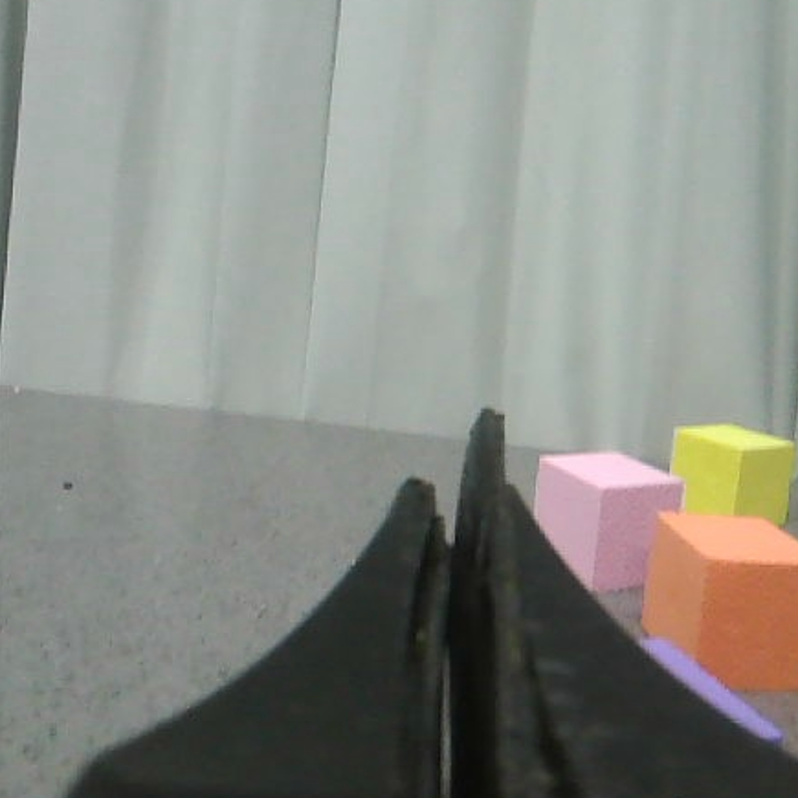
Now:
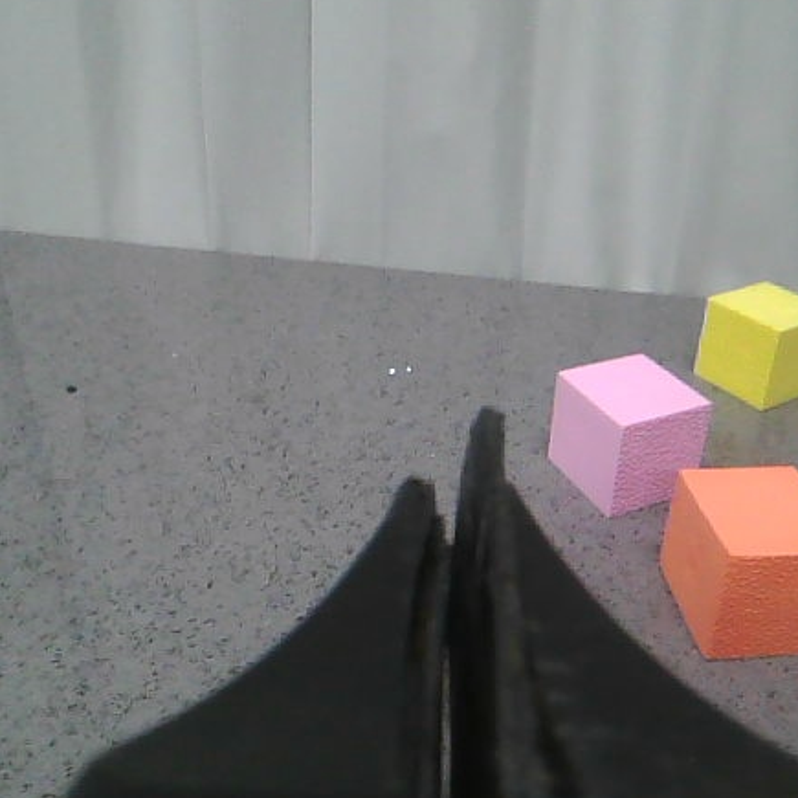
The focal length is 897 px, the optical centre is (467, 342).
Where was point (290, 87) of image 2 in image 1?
[297, 259]
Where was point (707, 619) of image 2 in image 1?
[689, 643]
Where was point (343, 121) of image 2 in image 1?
[342, 291]
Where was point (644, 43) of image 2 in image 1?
[608, 230]
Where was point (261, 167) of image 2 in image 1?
[262, 331]
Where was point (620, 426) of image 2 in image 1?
[599, 489]
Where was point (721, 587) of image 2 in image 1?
[702, 599]
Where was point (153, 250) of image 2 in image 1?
[149, 406]
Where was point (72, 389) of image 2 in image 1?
[67, 485]
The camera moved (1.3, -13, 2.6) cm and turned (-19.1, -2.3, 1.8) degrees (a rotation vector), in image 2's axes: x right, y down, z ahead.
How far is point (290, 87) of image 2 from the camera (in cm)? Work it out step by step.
Match in image 1: (297, 259)
Lens distortion: small
With the camera's turn undone = (297, 259) rotated by (19.1, 2.3, -1.8) degrees = (313, -57)
Shift in y = -57 − 87 = -144 px
Pixels from centre = -57 − 342 = -399 px
Depth = (focal length × move down − pixels from centre × move ahead) ÷ shift = (897 × (-13) − (-399) × 2.6) ÷ (-144) = (-11661 − (-1037.4)) ÷ (-144) = -10623.6 ÷ (-144) = 73.8 cm
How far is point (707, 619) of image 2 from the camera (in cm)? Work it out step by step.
Match in image 1: (689, 643)
Lens distortion: small
With the camera's turn undone = (689, 643) rotated by (19.1, 2.3, -1.8) degrees = (720, 328)
Shift in y = 328 − 619 = -291 px
Pixels from centre = 328 − 342 = -14 px
Depth = (focal length × move down − pixels from centre × move ahead) ÷ shift = (897 × (-13) − (-14) × 2.6) ÷ (-291) = (-11661 − (-36.4)) ÷ (-291) = -11624.6 ÷ (-291) = 39.9 cm
